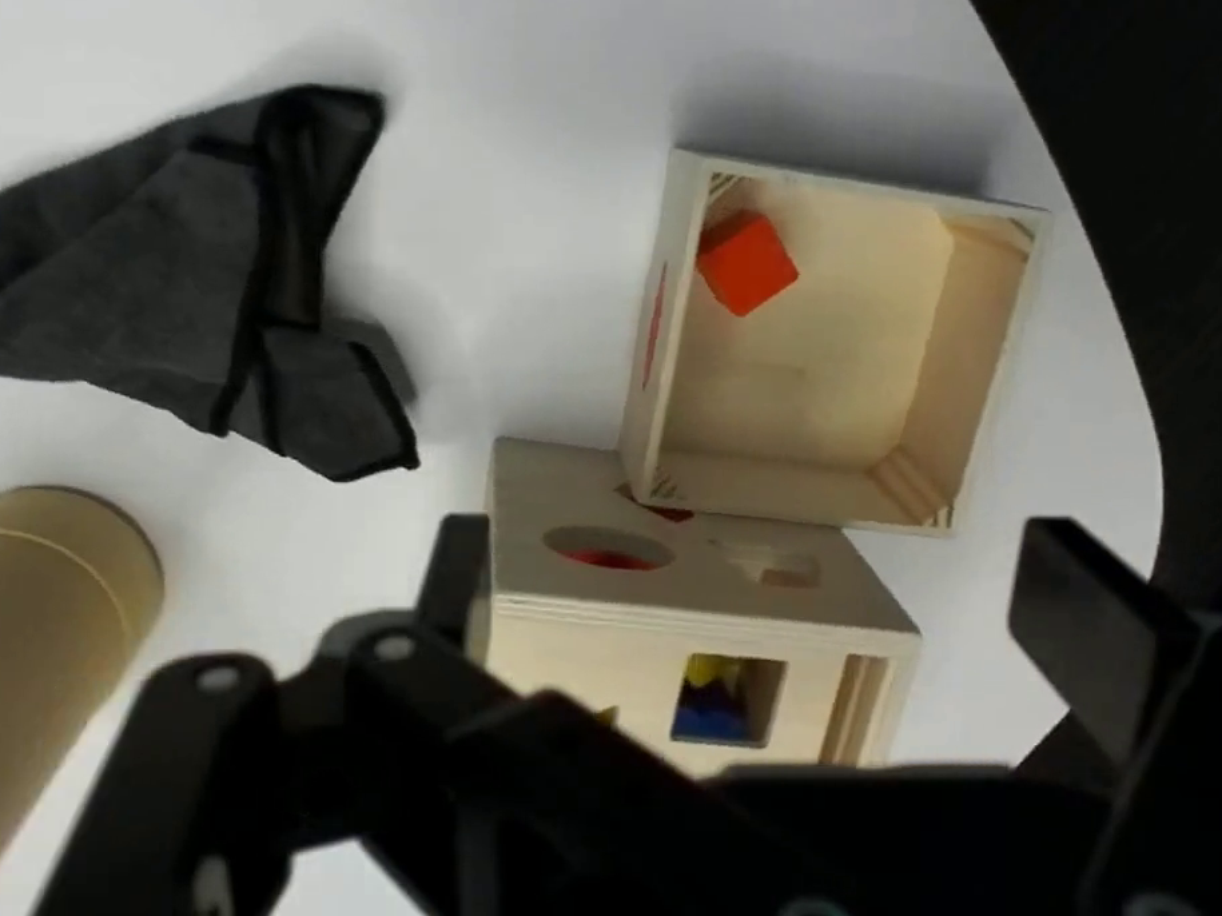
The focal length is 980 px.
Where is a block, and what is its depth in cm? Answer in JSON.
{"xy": [749, 266], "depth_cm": 38.8}
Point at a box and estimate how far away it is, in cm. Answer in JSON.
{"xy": [956, 342], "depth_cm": 40.9}
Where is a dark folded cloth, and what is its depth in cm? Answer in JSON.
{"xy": [144, 263], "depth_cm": 35.4}
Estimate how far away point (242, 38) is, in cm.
37.1
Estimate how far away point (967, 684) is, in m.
0.492
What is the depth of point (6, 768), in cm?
31.2
